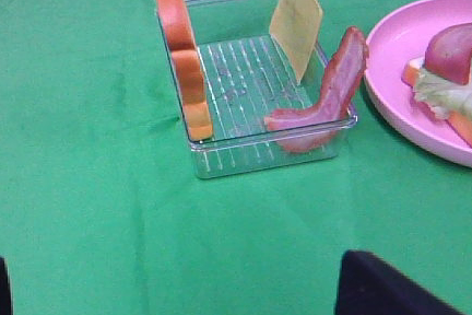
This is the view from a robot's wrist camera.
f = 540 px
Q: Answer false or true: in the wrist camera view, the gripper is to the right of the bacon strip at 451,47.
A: false
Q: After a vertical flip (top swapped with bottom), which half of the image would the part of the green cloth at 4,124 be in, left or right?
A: left
